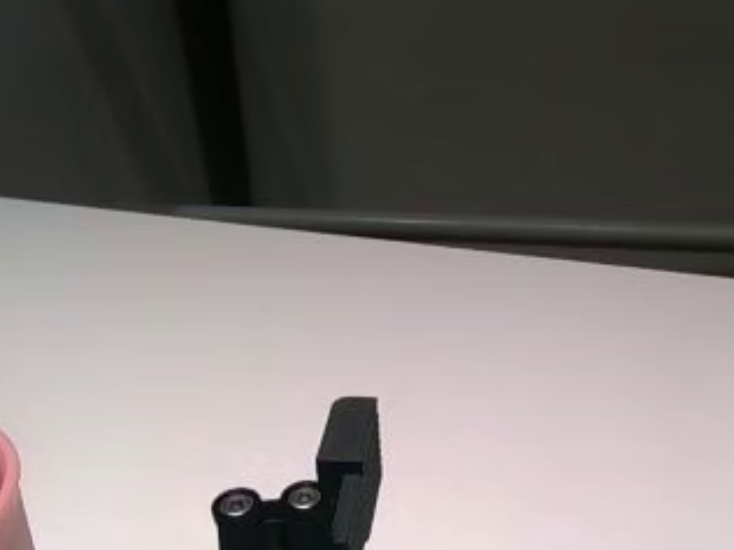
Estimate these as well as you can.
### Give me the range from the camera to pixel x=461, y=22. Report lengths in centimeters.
88.9

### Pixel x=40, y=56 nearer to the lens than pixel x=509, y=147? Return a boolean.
true

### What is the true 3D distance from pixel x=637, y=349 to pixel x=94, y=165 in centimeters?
59.9

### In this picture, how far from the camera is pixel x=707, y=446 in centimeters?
32.3

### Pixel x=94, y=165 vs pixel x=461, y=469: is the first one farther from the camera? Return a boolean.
true

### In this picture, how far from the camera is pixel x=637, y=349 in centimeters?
38.5

